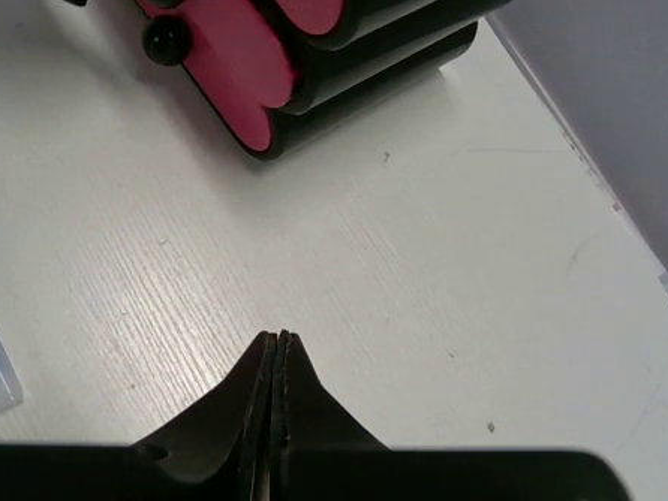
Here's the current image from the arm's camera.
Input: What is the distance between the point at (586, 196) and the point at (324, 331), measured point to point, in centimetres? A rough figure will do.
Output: That's roughly 27 cm.
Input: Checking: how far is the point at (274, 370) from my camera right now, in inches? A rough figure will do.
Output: Around 5 in.
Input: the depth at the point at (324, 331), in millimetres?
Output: 377 mm or so.
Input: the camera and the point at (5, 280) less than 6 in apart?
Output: No.
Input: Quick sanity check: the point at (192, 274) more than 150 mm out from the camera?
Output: Yes.
